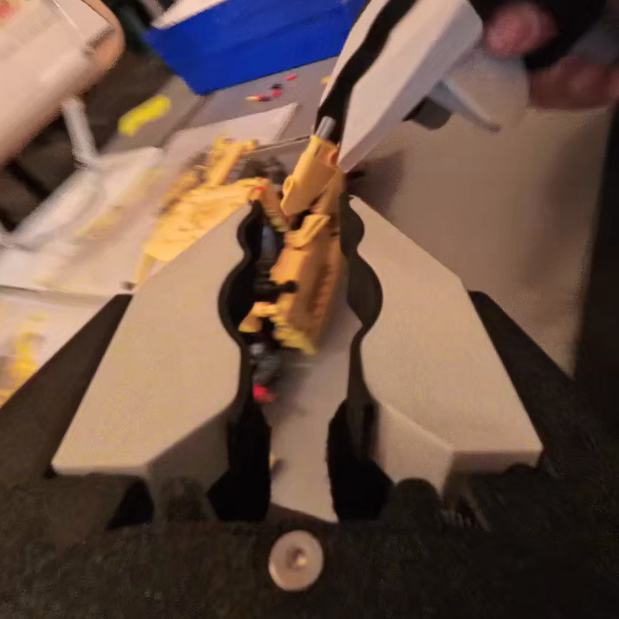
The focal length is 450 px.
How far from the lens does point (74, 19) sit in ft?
1.435

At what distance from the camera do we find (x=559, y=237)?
0.224 meters

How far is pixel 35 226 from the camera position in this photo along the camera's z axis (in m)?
0.557

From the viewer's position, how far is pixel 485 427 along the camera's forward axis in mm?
72

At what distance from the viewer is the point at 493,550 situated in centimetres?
5.6

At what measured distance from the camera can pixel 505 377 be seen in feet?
0.258

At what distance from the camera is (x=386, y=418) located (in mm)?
73

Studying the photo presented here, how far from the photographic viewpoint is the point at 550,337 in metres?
0.201

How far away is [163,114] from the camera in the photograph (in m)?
0.639
